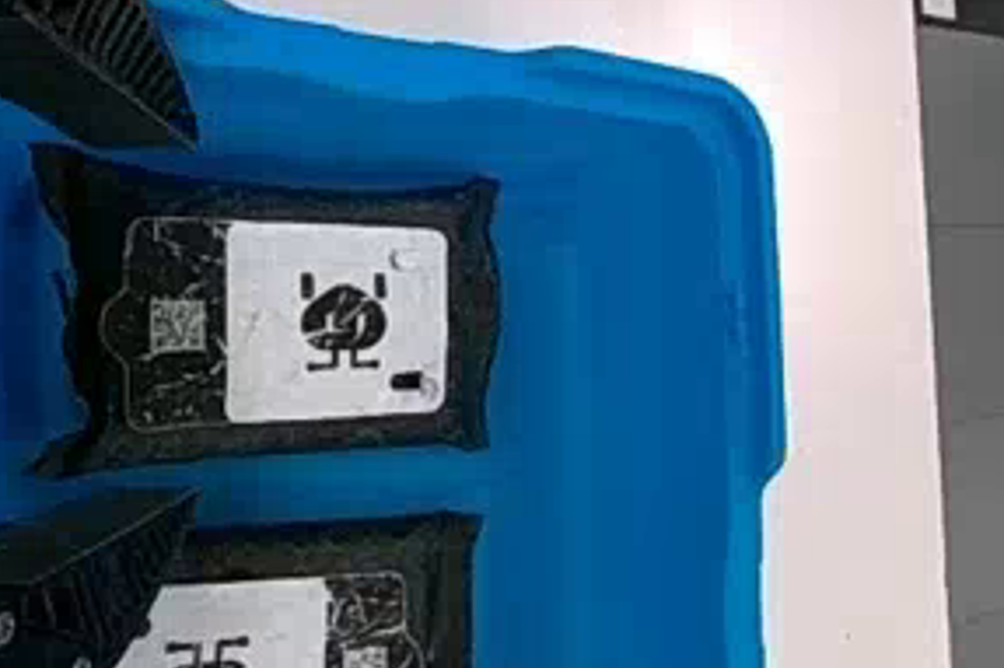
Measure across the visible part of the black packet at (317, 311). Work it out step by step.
Physical size ~ 12.2 cm
Edges: (68, 311), (498, 311)
Size in the image = 498 - 68 = 430 px
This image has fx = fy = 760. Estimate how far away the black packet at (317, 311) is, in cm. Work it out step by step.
Depth = focal length * physical size / size in the image = 760 * 12.2 / 430 = 21.6 cm
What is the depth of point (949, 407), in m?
1.514
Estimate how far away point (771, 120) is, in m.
0.333
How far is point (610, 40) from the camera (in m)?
0.302
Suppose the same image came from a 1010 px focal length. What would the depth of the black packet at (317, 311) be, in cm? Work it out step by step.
Depth = focal length * physical size / size in the image = 1010 * 12.2 / 430 = 28.7 cm
